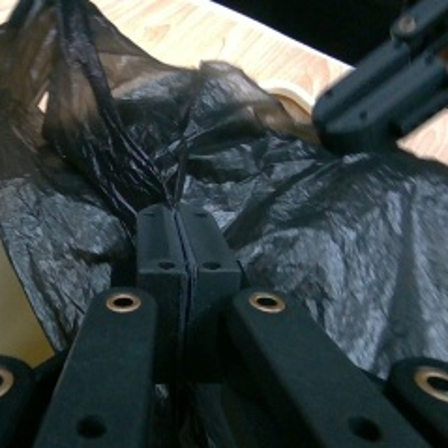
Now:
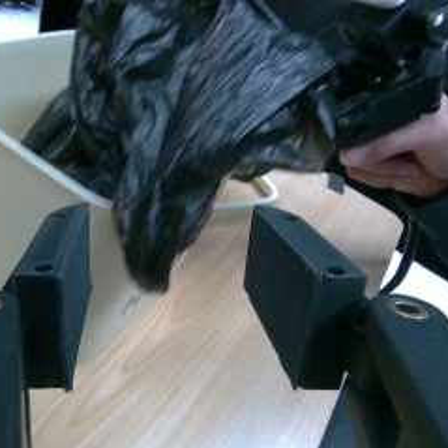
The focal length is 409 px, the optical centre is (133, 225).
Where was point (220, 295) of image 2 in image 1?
hidden
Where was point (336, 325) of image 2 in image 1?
on the gripper
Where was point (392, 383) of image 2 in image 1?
on the gripper
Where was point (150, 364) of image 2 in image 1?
out of view
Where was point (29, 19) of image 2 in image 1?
out of view
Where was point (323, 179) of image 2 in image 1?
out of view
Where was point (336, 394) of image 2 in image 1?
out of view
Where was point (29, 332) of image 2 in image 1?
on the gripper
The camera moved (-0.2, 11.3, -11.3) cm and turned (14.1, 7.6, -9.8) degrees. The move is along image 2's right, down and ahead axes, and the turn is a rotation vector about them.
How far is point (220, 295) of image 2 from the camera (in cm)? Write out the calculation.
Match in image 1: hidden, so can't triangulate
Depth by eye ≈ 34.0 cm
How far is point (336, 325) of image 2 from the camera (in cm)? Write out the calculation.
Match in image 1: it moves with the camera, so can't triangulate
Depth by eye ≈ 7.5 cm
